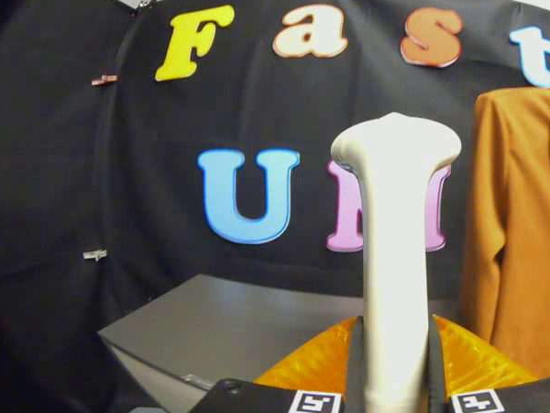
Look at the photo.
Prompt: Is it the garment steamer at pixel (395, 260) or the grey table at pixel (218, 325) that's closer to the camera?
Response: garment steamer

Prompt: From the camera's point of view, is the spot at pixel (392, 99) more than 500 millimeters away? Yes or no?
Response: Yes

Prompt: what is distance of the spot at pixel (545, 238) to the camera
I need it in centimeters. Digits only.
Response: 25.0

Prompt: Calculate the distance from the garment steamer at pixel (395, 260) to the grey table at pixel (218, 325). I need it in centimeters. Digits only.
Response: 39.7

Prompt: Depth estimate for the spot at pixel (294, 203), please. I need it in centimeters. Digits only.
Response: 88.9

